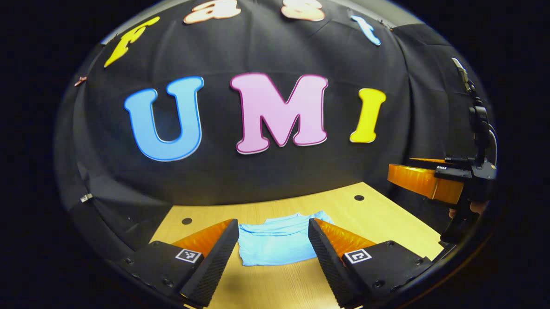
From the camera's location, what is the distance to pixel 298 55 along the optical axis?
421 mm

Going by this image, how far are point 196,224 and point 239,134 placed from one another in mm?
502

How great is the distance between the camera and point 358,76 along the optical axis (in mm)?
486

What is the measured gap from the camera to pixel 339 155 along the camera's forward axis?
2.036 feet

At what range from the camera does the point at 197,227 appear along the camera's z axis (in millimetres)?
524

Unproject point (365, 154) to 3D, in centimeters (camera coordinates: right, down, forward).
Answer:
(45.5, 0.0, 65.7)

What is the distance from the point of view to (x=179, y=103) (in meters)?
0.40

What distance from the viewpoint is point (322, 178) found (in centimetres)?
65.6

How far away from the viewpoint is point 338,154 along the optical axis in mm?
615

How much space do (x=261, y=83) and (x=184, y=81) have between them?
0.864 ft

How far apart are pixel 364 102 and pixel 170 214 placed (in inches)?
44.20

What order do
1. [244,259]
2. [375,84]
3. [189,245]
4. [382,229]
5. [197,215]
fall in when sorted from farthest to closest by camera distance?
[197,215]
[375,84]
[382,229]
[244,259]
[189,245]

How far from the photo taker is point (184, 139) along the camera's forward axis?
1.468ft

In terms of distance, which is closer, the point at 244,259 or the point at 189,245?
the point at 189,245

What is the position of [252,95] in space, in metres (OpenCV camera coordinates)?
(-0.072, -0.215, 0.446)

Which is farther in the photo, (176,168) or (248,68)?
(176,168)

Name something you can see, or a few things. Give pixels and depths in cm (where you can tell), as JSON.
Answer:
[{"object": "light blue shirt", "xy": [275, 242], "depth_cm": 45.3}, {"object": "wooden table", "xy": [275, 291]}]

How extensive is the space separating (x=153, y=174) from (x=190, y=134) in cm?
28.1
